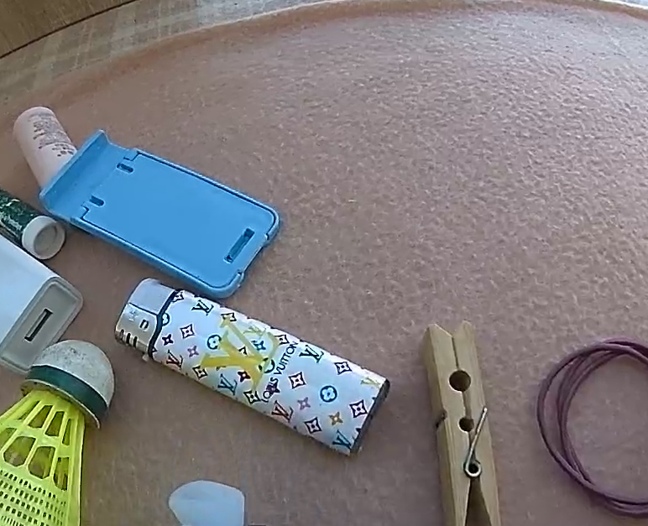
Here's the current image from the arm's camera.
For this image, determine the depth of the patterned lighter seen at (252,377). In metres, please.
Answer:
0.133 metres
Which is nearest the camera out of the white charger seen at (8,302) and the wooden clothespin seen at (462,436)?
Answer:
The wooden clothespin
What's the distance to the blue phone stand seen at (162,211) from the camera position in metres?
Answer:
0.164 metres
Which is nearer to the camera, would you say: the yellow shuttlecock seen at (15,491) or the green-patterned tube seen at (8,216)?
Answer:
The yellow shuttlecock
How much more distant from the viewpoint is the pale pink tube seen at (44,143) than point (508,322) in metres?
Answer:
0.040 metres
